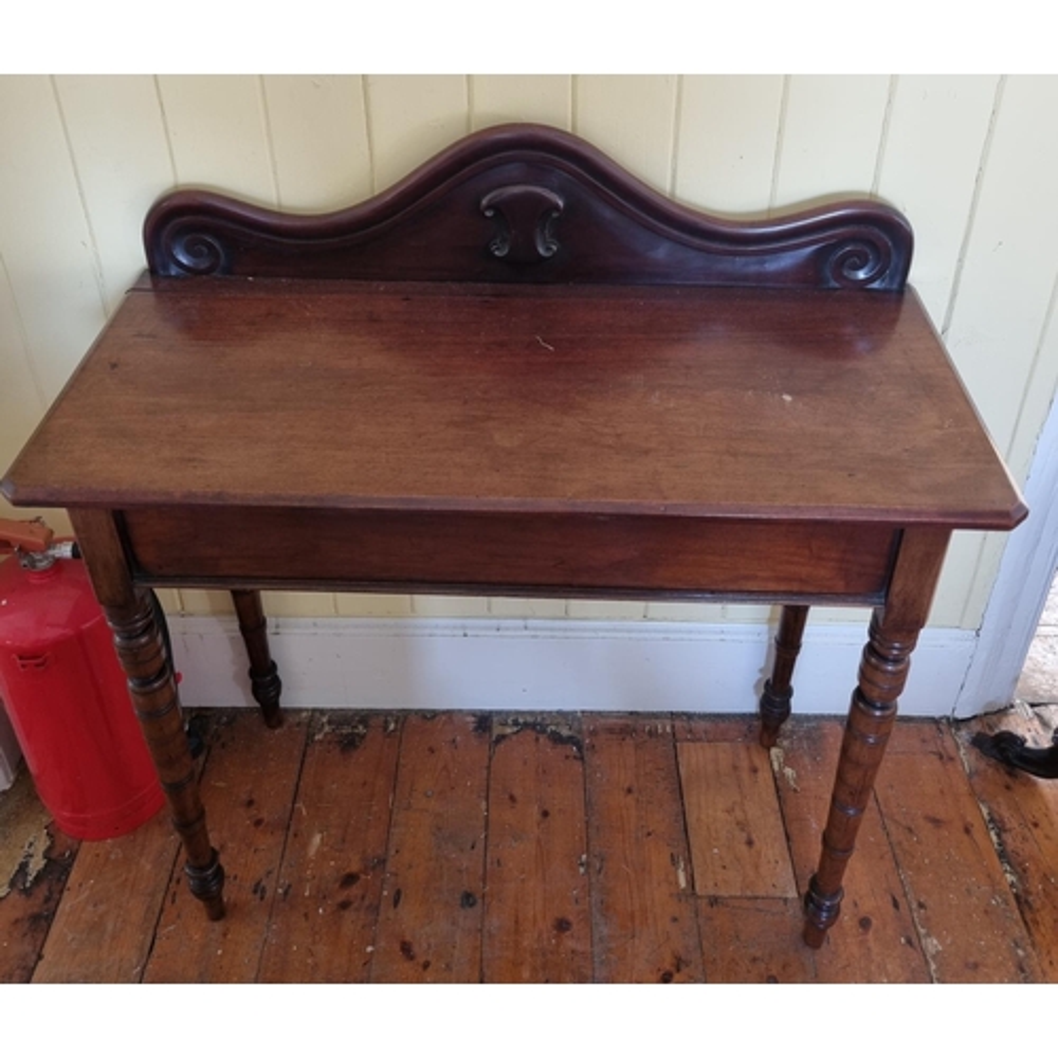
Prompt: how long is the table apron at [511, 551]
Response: about 0.82m

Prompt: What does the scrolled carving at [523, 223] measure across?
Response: about 0.09m

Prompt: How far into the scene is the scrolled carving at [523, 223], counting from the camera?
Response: about 2.00m

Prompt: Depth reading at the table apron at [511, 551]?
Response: about 1.78m

